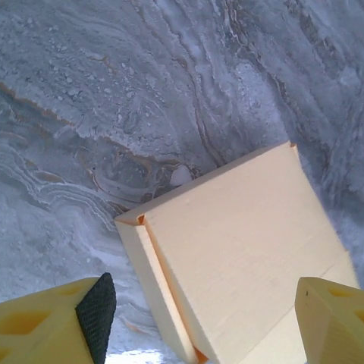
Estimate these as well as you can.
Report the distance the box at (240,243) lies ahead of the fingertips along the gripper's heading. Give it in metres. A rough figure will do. About 0.09 m
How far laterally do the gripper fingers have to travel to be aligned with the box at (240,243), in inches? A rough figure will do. 1 in to the right
